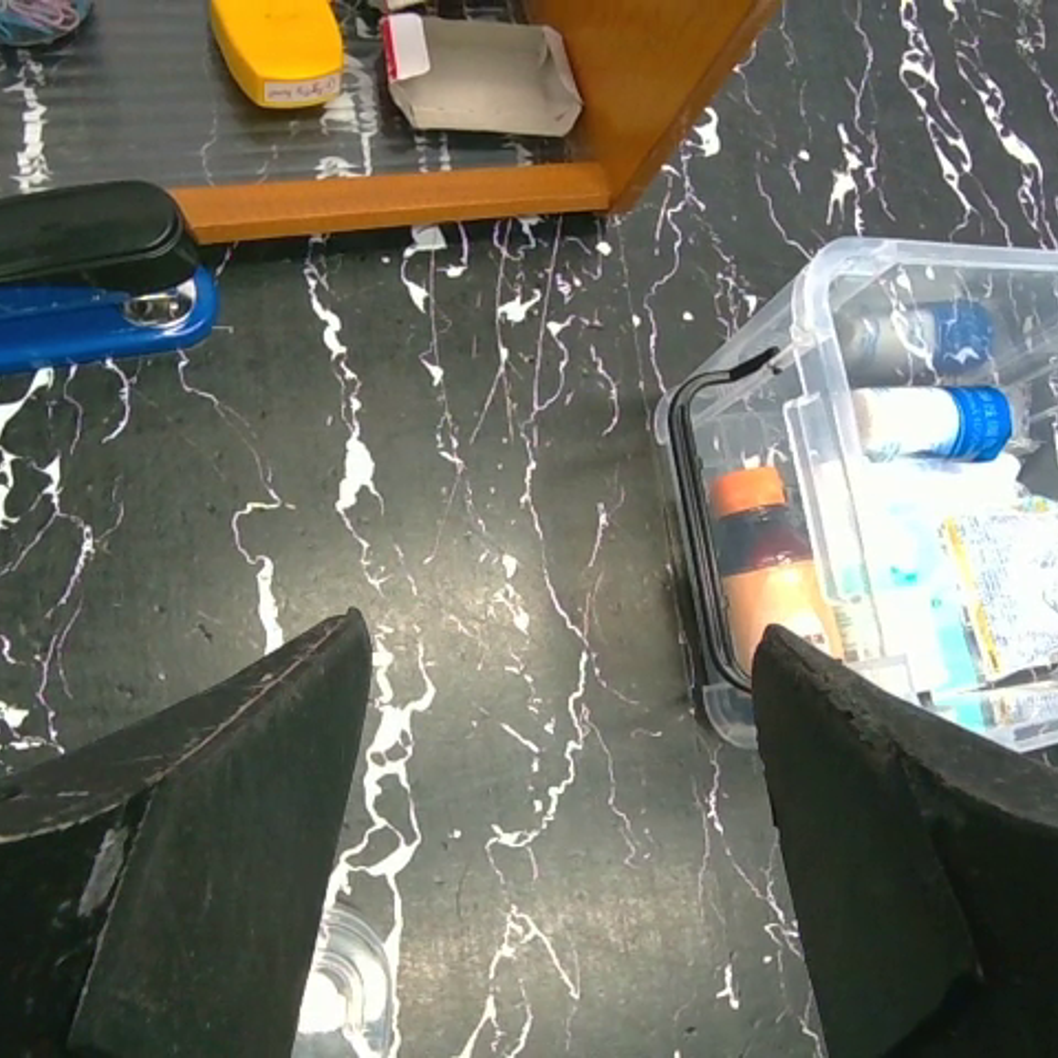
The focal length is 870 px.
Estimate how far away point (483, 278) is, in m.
0.363
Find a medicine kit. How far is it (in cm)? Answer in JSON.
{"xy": [986, 468], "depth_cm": 41.9}
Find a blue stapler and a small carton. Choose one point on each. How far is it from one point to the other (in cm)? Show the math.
Blue stapler: at (76, 274), depth ≈ 26.0 cm
Small carton: at (461, 76), depth ≈ 35.4 cm
Offset across the image ≈ 15.3 cm
Depth offset = 35.4 - 26.0 = 9.4 cm
Total distance = sqrt(offset across the image^2 + depth offset^2) = sqrt(15.3^2 + 9.4^2) = 18.0 cm
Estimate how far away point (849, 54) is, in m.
0.469
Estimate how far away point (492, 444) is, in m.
0.348
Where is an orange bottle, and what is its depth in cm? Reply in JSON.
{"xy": [765, 552], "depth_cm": 32.9}
